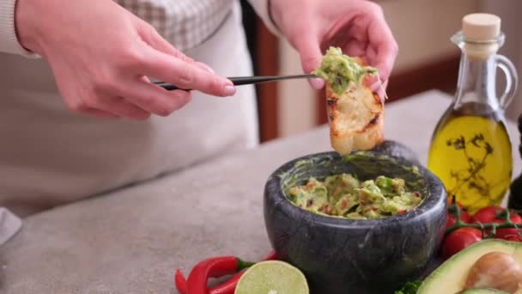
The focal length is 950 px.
The breadth of the grilled bread slice is about 2 inches.
Measured end to end, the glass olive oil bottle is approximately 7 inches.
Measured in 3D, the distance from the glass olive oil bottle near 476,120 to the bottle cork stopper near 481,27 is 4 inches.
The grilled bread slice is at a depth of 32 inches.
The range from the camera to the glass olive oil bottle is 35 inches.
